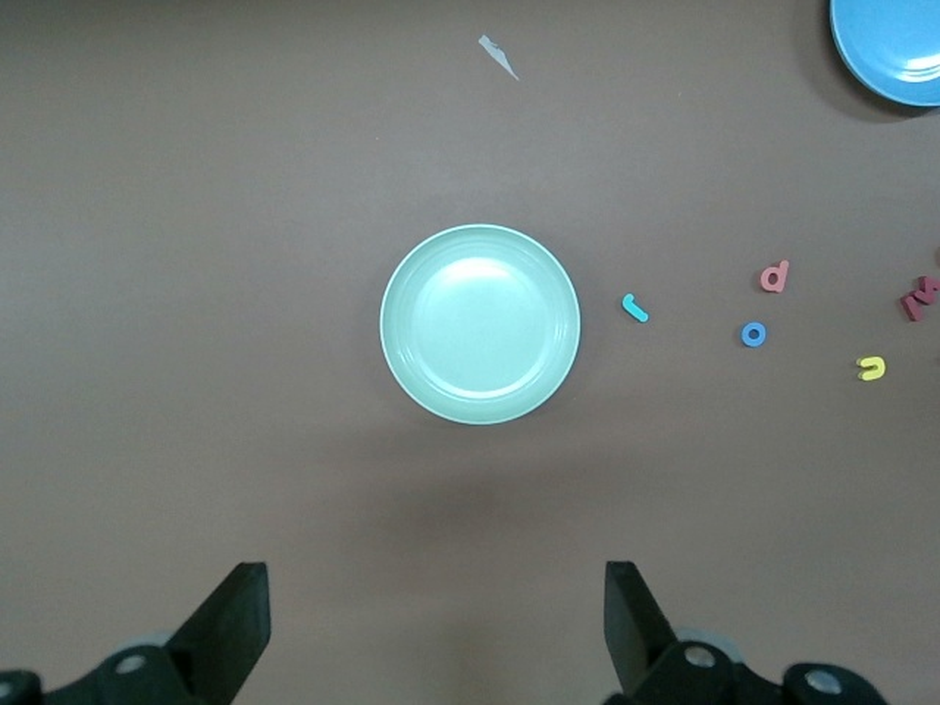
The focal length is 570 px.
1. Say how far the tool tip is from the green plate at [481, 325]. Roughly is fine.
about 43 centimeters
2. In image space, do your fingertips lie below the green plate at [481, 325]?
yes
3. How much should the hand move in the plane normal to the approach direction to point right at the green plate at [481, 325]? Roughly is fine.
right by 2 centimeters, up by 6 centimeters
